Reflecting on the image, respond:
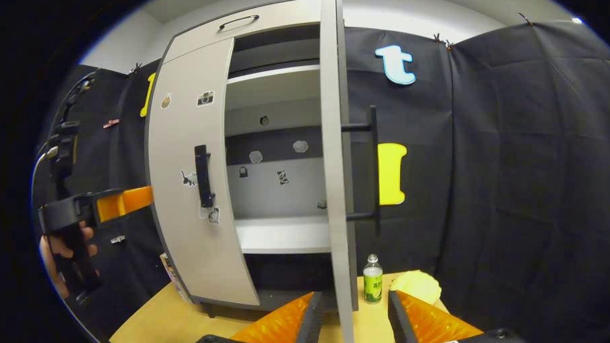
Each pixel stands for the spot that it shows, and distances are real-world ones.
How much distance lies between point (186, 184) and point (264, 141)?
0.341m

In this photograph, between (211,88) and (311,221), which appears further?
(311,221)

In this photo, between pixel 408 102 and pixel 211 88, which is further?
pixel 408 102

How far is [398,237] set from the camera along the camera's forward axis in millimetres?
780

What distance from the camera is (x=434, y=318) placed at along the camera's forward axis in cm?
6.4

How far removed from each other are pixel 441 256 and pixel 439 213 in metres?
0.244

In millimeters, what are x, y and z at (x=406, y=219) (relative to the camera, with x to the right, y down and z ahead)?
(403, 213, 770)

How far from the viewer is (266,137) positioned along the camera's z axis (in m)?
0.703

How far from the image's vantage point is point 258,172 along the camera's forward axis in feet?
2.349

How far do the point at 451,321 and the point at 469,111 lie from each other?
971 millimetres

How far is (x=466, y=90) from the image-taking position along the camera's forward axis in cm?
68.8

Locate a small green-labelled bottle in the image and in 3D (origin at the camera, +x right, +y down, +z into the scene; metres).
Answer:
[373, 278], at (0.178, 0.331, 0.499)

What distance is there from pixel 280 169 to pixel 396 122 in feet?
1.554

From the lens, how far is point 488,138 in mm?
673

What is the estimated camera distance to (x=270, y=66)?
69.8cm

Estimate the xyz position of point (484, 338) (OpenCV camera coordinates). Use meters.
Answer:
(0.060, 0.067, 0.032)

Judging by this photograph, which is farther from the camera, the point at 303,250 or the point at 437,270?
the point at 437,270

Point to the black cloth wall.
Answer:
[545,172]

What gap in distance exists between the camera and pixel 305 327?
2.86 inches
